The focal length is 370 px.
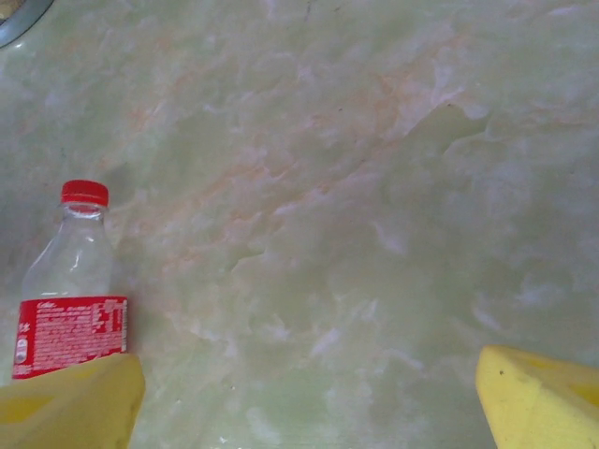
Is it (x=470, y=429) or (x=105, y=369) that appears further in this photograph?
(x=470, y=429)

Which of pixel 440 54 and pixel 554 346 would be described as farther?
pixel 440 54

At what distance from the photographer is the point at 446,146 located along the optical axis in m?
0.22

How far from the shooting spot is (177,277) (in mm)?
262

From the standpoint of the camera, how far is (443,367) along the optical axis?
19.6cm

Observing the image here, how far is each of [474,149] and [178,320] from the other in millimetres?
223

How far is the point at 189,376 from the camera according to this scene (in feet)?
0.80

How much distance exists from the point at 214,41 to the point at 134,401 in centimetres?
28.0

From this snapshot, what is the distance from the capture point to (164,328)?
0.843 feet

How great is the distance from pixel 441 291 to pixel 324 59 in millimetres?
177

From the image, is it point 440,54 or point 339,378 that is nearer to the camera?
point 339,378

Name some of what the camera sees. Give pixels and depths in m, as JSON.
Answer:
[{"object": "loose bottle", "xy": [70, 299], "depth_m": 0.224}]

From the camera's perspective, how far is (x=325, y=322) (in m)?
0.22

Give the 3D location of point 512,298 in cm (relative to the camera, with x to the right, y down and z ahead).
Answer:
(11.2, 3.9, 19.2)

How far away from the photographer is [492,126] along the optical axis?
0.21 metres

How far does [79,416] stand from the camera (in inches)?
3.06

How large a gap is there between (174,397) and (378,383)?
0.14 m

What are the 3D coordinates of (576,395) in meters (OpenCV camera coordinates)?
(0.052, 0.032, 0.069)
